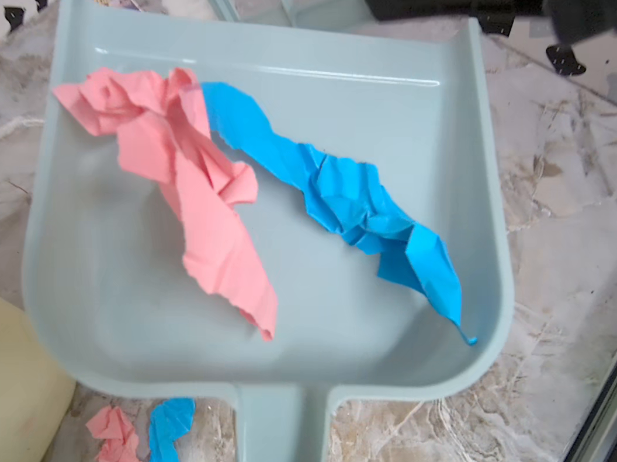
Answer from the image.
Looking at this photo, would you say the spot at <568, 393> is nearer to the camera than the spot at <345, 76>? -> No.
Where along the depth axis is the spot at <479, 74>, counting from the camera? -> 14.1 centimetres.
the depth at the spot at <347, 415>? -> 30.7 centimetres.
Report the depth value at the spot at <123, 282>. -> 11.3 centimetres.
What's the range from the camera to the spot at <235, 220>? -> 11.2 centimetres.
